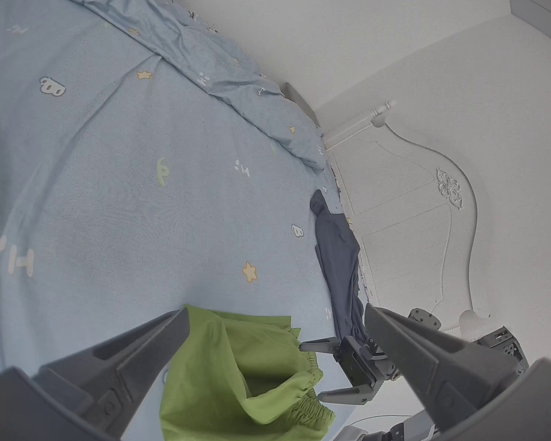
What depth does the camera see pixel 421,249 at in mm?
Approximately 739 mm
In this picture, how far from the camera is pixel 365,98 in mm?
Approximately 1251 mm
camera to pixel 171,246 distance pls
(in mm)
Approximately 246 mm
Tell me which of pixel 108,159 and pixel 313,269 is more distant from the lens.
Pixel 313,269
What is the distance between the camera and pixel 380,88 in mm?
Approximately 1173 mm
